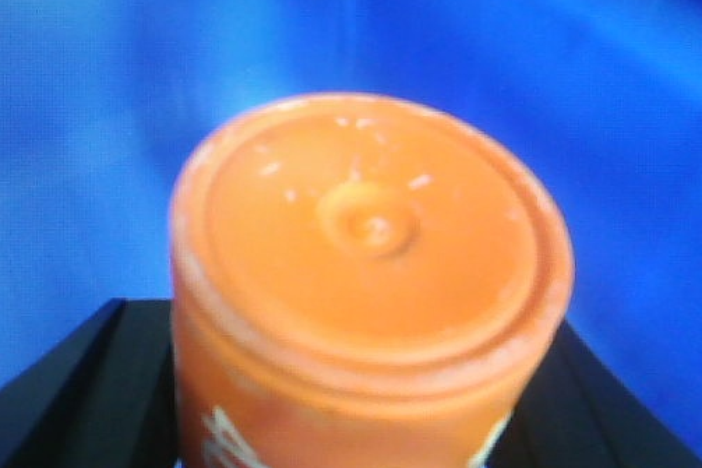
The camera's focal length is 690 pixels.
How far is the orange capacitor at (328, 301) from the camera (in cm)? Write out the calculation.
Physical size ≈ 4.5 cm
Edge pixels: (173, 301), (568, 301)
Apparent size = 568 - 173 = 395 px
Depth = focal length · physical size / apparent size = 690 · 4.5 / 395 = 7.9 cm
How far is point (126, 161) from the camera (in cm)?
42.5
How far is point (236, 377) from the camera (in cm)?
7.5
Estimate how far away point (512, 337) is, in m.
0.075
